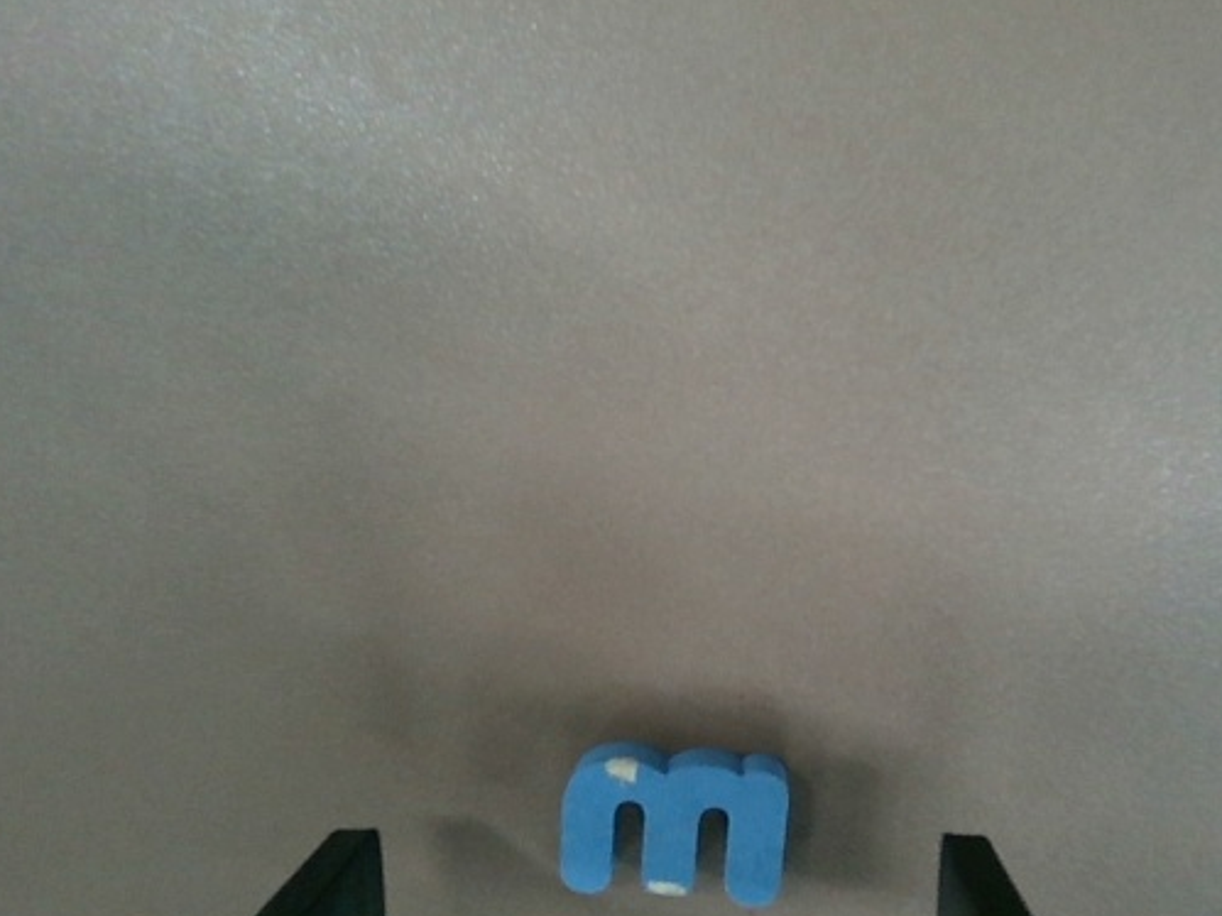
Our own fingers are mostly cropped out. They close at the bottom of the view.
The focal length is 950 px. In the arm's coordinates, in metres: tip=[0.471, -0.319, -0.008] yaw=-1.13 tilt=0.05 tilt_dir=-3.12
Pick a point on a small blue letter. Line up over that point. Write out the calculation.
Small blue letter: at (682, 787)
Spot straight below the gripper: (660, 888)
Error right in the picture ≈ 0.005 m
Error up in the picture ≈ 0.023 m
Picture right, in the arm's axes = (cos(yaw), sin(yaw)) = (cos(-1.13), sin(-1.13)) = (0.427, -0.904)
Picture up, in the arm's axes = (-sin(yaw), cos(yaw)) = (0.904, 0.427)
Move = error right * picture right + error up * picture up = 0.005 * (0.427, -0.904) + 0.023 * (0.904, 0.427) = (0.023, 0.005) m
New position = tip + move = (0.471, -0.319) + (0.023, 0.005) = (0.494, -0.314) m
Distance to move = sqrt(0.023^2 + 0.005^2) = 0.024 m
Lined up to begin with (within 0.02 m)? 0.024 >= 0.02, so no
